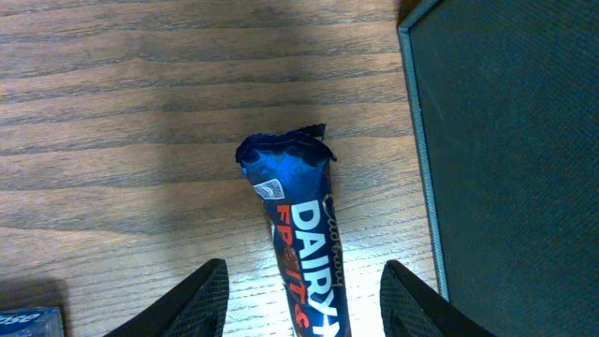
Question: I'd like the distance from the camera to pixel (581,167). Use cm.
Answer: Roughly 6.6 cm

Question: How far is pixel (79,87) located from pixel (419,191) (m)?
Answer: Roughly 0.145 m

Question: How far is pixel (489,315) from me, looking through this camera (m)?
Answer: Roughly 0.106 m

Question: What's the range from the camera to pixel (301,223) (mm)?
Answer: Roughly 98 mm

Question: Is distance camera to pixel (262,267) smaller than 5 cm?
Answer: No

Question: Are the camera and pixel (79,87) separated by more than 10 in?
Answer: No

